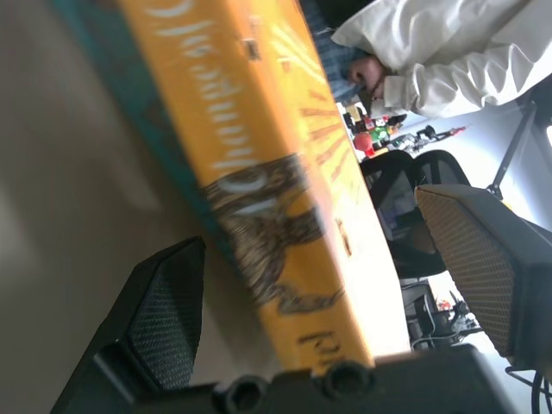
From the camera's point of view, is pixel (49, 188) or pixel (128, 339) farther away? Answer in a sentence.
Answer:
Comparing pixel (49, 188) and pixel (128, 339), the more distant object is pixel (49, 188).
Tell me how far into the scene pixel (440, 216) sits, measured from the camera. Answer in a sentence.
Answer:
Measured from the camera, pixel (440, 216) is 92 mm away.
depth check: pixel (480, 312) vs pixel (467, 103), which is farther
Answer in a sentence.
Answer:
In this photo, of pixel (480, 312) and pixel (467, 103), the more distant one is pixel (467, 103).
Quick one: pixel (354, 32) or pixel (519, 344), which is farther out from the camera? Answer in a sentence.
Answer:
From the camera's viewpoint, the farther of pixel (519, 344) and pixel (354, 32) is pixel (354, 32).
